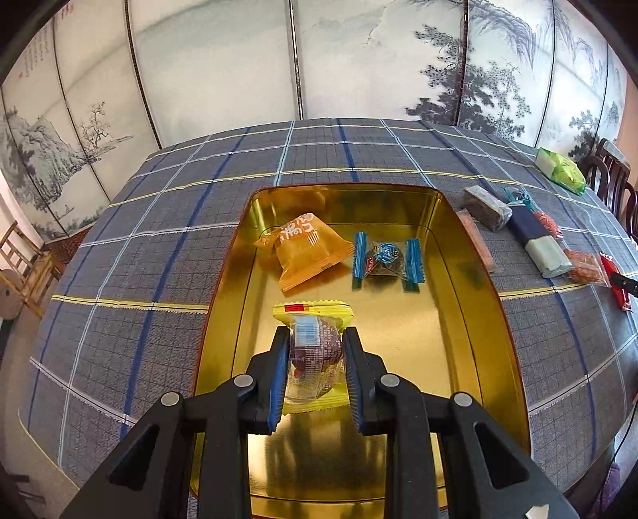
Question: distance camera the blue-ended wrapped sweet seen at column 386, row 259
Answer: 0.186m

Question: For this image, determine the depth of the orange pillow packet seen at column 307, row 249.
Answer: 0.192m

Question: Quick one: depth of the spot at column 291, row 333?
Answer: 0.107m

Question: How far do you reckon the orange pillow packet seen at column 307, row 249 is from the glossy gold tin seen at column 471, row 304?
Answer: 0.134m

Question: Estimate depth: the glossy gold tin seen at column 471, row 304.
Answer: 0.158m

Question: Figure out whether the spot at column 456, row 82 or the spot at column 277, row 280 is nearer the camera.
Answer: the spot at column 277, row 280

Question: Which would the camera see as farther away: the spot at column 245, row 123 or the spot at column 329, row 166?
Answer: the spot at column 245, row 123

